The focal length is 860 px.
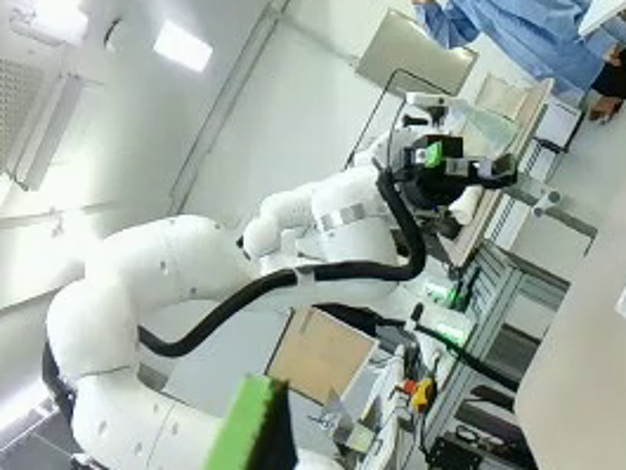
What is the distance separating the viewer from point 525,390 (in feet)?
3.59

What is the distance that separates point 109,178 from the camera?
169.41 inches

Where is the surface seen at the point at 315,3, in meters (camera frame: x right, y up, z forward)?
(-0.006, 1.403, 5.073)

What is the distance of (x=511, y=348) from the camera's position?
2.46m

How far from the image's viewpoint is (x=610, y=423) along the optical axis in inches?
29.89

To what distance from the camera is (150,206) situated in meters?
5.17

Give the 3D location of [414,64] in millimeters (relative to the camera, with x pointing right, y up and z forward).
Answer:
(608, 1032, 5081)

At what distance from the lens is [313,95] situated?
16.848 feet

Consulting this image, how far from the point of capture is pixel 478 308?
2.45m

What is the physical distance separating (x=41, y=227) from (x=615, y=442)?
3.45m

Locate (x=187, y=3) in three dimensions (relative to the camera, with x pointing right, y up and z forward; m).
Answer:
(-0.640, 1.120, 4.077)

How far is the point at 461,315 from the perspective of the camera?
246.1cm

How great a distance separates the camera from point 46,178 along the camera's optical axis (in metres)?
3.53
